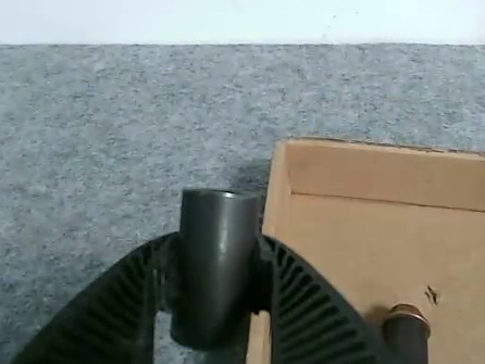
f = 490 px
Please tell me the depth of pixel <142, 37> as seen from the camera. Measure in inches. 15.5 in, roughly.
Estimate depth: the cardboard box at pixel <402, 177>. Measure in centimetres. It's about 26.3 cm away.
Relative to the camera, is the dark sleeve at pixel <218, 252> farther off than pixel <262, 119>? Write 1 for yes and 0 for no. 0
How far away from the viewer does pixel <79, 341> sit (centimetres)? 8.6 cm from the camera.
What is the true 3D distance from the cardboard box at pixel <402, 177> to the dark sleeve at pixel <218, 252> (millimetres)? approx 176 mm
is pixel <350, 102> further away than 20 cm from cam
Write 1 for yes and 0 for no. 1
